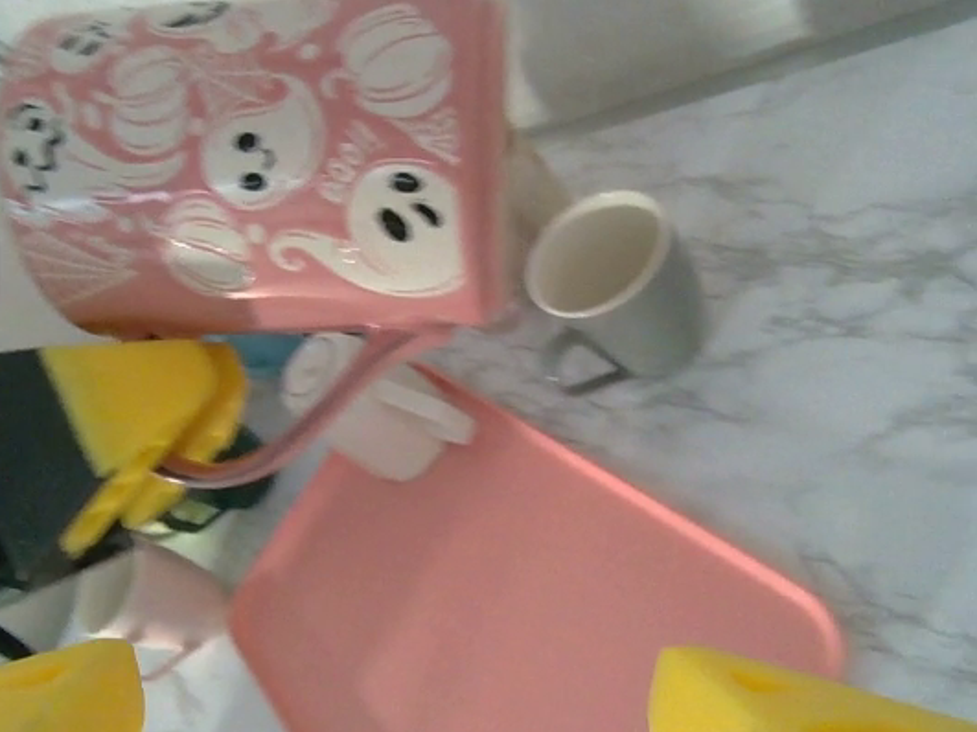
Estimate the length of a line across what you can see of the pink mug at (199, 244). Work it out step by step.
Physical size ≈ 11.5 cm
Endpoints: (25, 261), (505, 216)
Apparent size = sqrt((505 - 25)^2 + (261 - 216)^2) = 482 px
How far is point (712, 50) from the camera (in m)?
0.527
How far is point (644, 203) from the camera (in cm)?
39.1
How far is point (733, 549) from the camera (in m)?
0.368
